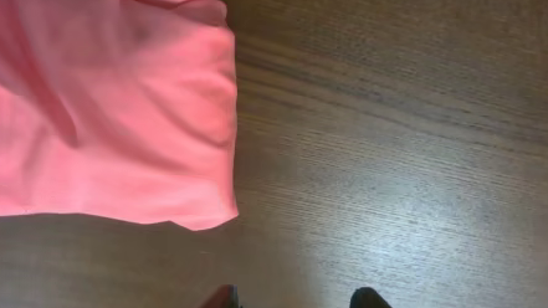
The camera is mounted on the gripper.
- How far into the scene is the spot at 388,90, counting from the camera?
A) 3.2 inches
B) 1.7 inches
C) 10.3 inches
D) 5.7 inches
- C)
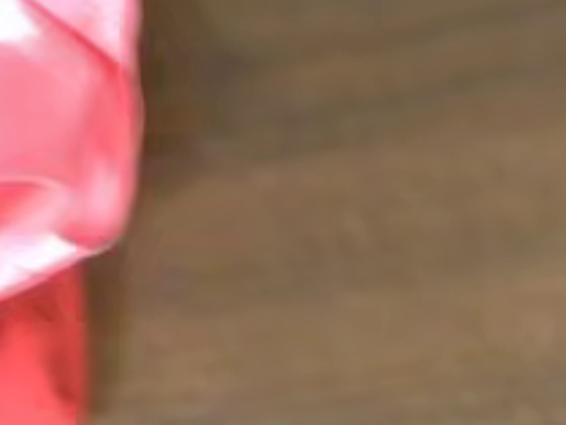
- How far into the scene is the spot at 14,28, counting from the camera?
A) 2.8 inches
B) 1.4 inches
C) 5.5 inches
D) 10.7 inches
- D)
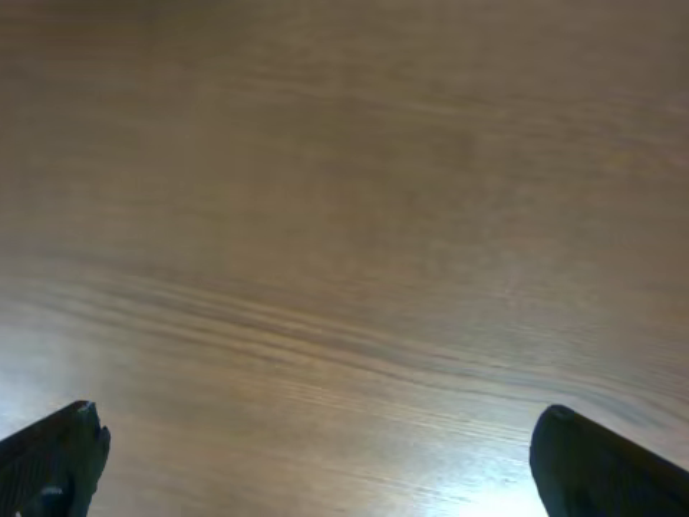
- How far into the scene is the spot at 362,132, counting from the camera?
A) 12.2 inches
B) 20.9 inches
- A)
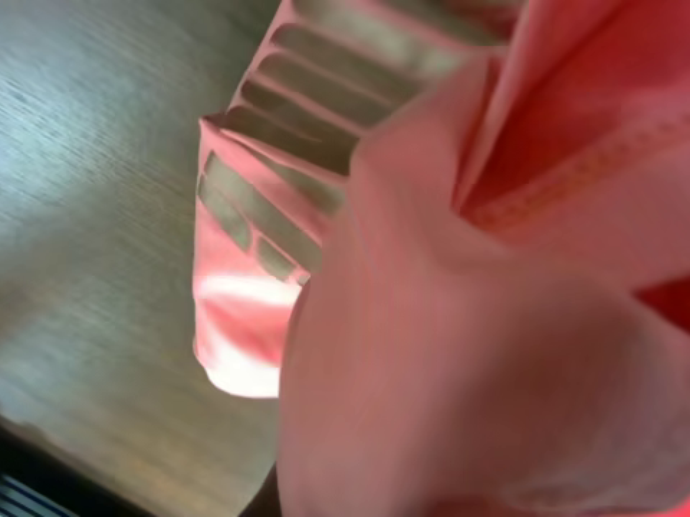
- How far into the scene is the spot at 158,196, counting from the camera?
A) 8.1 inches
B) 14.0 inches
C) 4.7 inches
- A)
